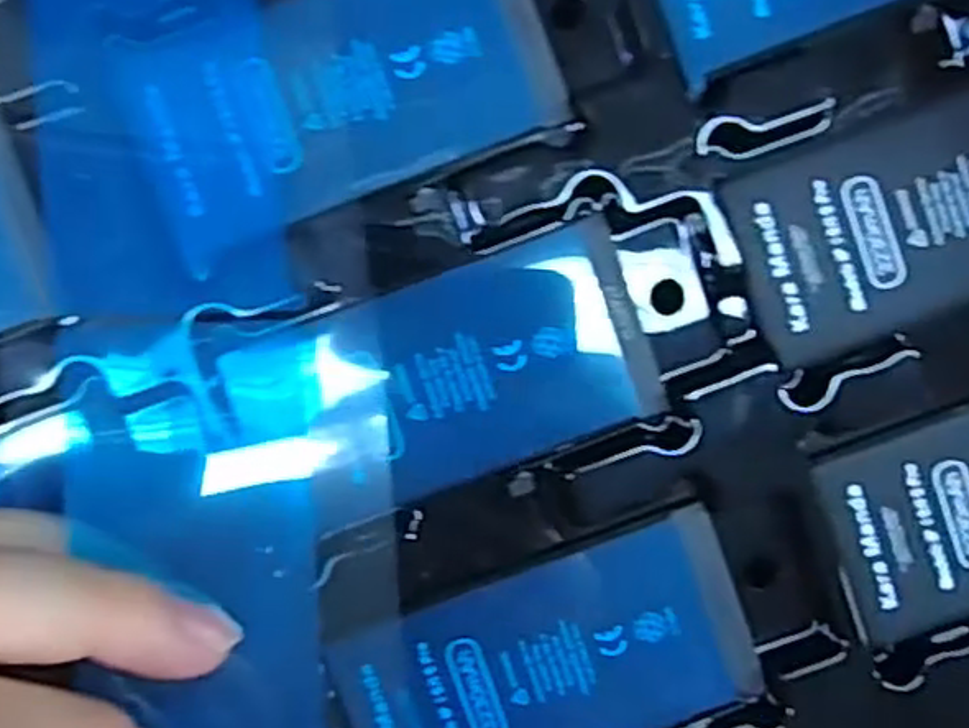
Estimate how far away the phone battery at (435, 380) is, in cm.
21.1
